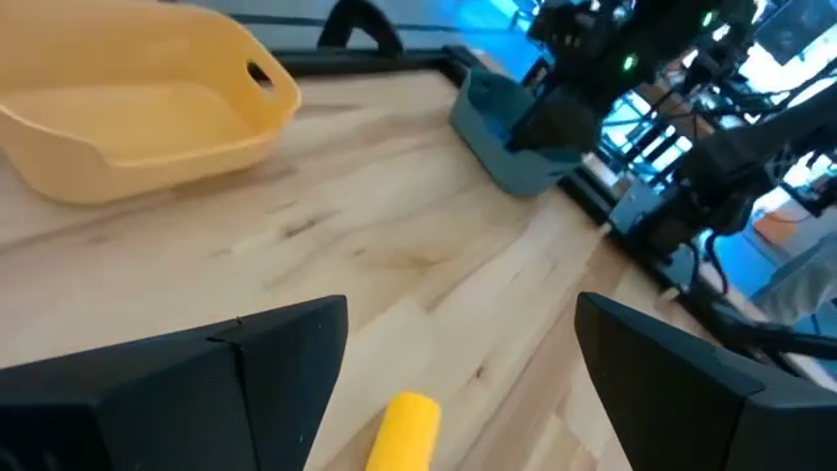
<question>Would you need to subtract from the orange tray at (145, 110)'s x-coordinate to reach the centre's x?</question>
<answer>No</answer>
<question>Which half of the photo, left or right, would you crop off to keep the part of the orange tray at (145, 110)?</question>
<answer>Right</answer>
